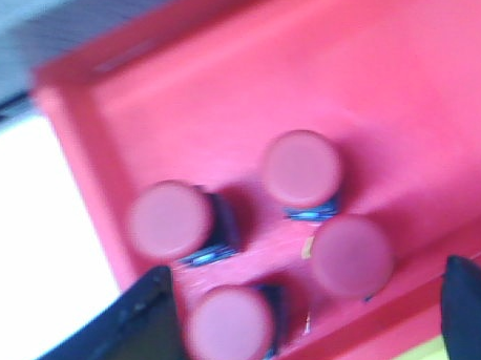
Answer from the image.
Q: Estimate the straight-line distance from the gripper tips to the red tray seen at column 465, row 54. I need it in inches.
A: 9.8 inches.
